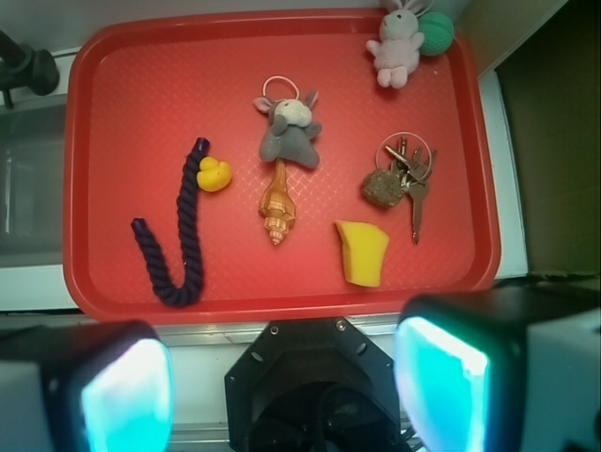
In camera coordinates, the surface at (309, 17) has a depth of 0.30 m.
In camera coordinates, the surface at (282, 235) has a depth of 0.28 m.
In camera coordinates, the surface at (345, 192) has a depth of 0.30 m.
In camera coordinates, the surface at (159, 94) has a depth of 0.31 m.
In camera coordinates, the surface at (483, 117) has a depth of 0.29 m.
In camera coordinates, the surface at (42, 304) has a depth of 0.30 m.
In camera coordinates, the surface at (152, 147) has a depth of 0.30 m.
The vector from the surface at (42, 304) to the surface at (282, 235) has a length of 0.25 m.
